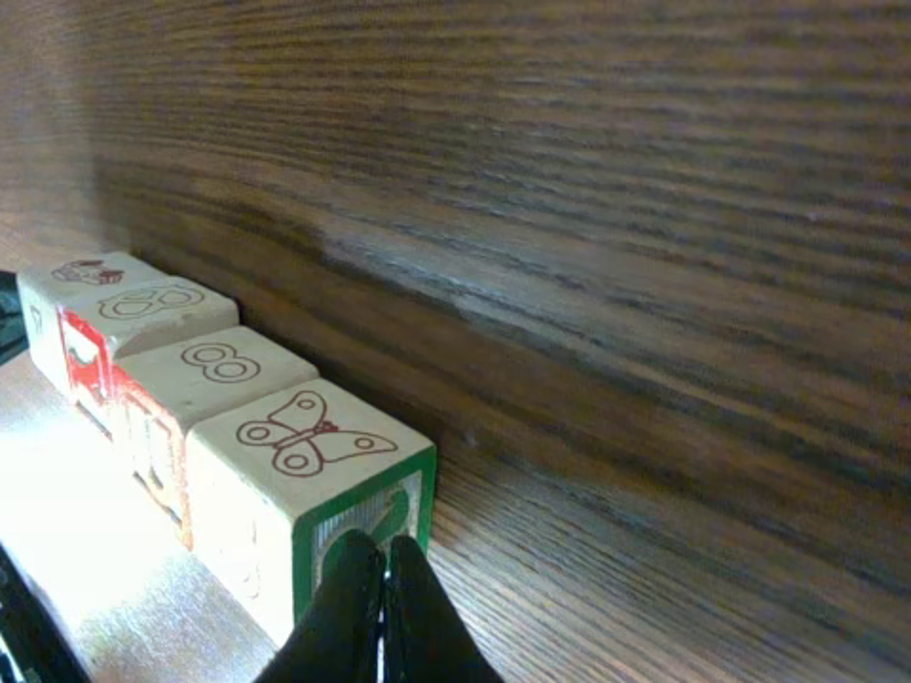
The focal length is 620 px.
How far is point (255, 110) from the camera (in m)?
0.121
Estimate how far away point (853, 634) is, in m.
0.068
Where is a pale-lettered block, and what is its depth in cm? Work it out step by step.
Position in the image: (196, 378)
Edge pixels: (137, 474), (247, 329)
Apparent span = √((247 - 137)² + (474 - 329)²) = 182 px
Actual span ≈ 3.7 cm
Depth = focal length · actual span / apparent span = 620 · 3.7 / 182 = 12.6 cm
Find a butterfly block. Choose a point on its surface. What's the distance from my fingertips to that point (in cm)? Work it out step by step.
Where the fingertips would meet: at (376, 565), depth ≈ 9.5 cm
Butterfly block: at (310, 467), depth ≈ 9.4 cm
Forward = object depth - fingertip depth = 9.4 - 9.5 = -0.1 cm
Right of the fingertips ≈ -1.0 cm
Down from the fingertips ≈ -1.5 cm
Total distance = √(forward² + right² + down²) = √((-0.1)² + (-1.0)² + (-1.5)²) = 1.8 cm
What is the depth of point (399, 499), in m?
0.100
